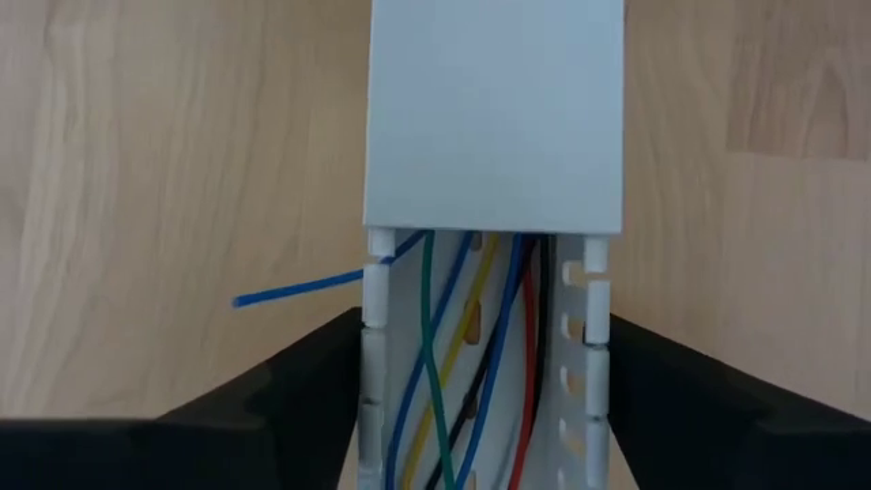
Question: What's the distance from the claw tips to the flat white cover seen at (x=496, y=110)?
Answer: about 5.3 cm

